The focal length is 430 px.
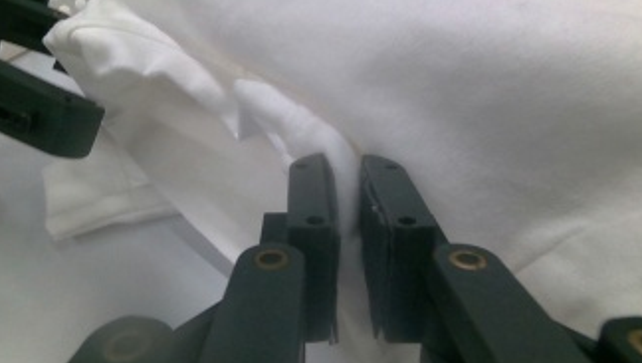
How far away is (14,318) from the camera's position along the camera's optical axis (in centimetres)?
17.1

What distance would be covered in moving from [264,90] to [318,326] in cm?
7.6

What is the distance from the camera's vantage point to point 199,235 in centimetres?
18.5

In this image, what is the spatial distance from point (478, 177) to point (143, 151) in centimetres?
12.8

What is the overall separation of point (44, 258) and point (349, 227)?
6.33 inches

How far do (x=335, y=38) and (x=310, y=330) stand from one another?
0.274 ft

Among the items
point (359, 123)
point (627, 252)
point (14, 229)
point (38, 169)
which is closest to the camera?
point (627, 252)

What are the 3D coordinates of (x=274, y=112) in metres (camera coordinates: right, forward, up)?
(-0.014, 0.124, 0.020)

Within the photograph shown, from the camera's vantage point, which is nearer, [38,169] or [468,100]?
[468,100]

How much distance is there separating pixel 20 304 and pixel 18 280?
13mm

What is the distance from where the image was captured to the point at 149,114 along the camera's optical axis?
0.524 ft

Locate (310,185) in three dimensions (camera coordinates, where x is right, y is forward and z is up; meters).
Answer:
(-0.002, 0.093, -0.001)

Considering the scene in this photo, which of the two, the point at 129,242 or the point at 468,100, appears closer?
the point at 468,100

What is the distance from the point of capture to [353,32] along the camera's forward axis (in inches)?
4.89

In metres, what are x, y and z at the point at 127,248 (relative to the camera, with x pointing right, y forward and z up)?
(-0.084, 0.185, -0.029)

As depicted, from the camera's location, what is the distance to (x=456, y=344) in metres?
0.062

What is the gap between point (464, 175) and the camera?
111 millimetres

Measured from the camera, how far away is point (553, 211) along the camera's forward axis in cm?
10.7

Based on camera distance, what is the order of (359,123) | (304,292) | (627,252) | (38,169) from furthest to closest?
(38,169), (359,123), (627,252), (304,292)

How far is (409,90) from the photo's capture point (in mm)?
117

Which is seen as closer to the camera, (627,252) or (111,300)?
(627,252)

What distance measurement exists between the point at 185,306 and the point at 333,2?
12.2 centimetres

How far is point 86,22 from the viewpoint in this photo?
0.494ft
